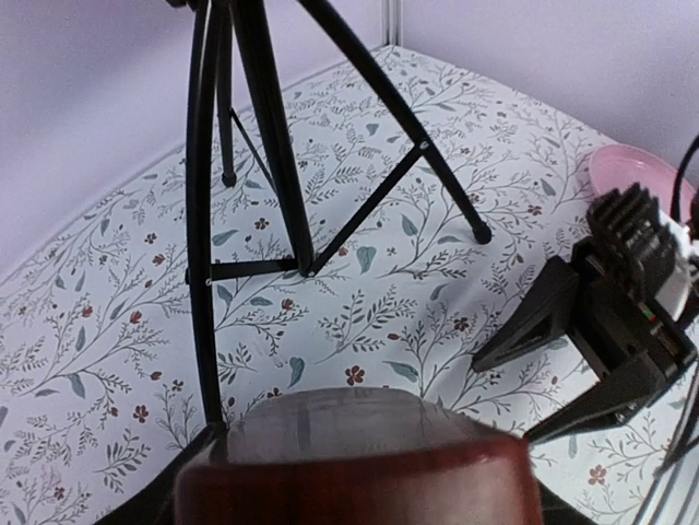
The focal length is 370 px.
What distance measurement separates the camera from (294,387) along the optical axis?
294 millimetres

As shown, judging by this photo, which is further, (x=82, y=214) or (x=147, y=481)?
(x=82, y=214)

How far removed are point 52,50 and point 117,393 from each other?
1.378 feet

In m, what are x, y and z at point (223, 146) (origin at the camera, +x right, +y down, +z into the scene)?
(-0.124, -0.112, 0.351)

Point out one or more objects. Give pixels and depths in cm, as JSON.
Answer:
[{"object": "tripod legs", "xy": [273, 142], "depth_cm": 22.8}]

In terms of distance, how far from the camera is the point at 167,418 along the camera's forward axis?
0.919 feet

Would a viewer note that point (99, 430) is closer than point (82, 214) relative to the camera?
Yes

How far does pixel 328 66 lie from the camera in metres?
0.648

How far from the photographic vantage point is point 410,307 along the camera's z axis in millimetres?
333

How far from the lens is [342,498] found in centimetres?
4.3

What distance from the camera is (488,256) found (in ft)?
1.182

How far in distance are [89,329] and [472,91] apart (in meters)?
0.651

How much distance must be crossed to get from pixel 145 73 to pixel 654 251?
0.580 m

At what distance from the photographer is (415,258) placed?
36.6 cm

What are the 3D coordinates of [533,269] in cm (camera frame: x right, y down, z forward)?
(19.0, 1.2, 34.7)

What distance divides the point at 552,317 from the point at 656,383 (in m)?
0.080

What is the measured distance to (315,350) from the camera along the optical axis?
31.5 centimetres
